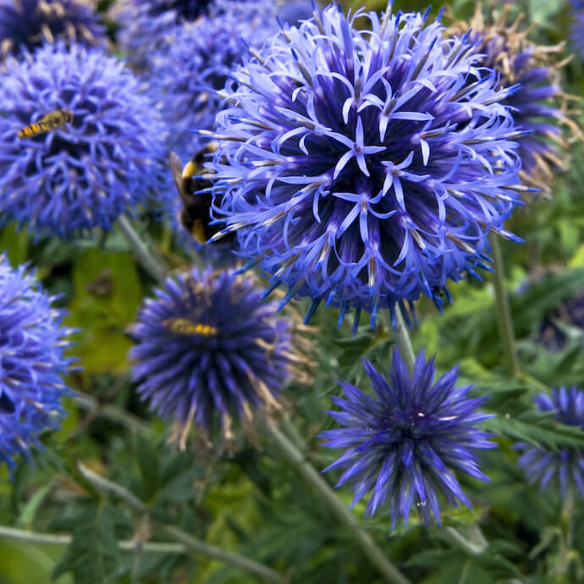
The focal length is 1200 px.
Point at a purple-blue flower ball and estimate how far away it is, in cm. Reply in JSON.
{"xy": [365, 159], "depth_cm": 16.4}
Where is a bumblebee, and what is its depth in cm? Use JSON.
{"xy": [195, 195], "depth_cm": 20.7}
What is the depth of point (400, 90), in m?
0.165
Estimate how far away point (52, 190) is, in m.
0.217
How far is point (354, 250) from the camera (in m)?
0.163
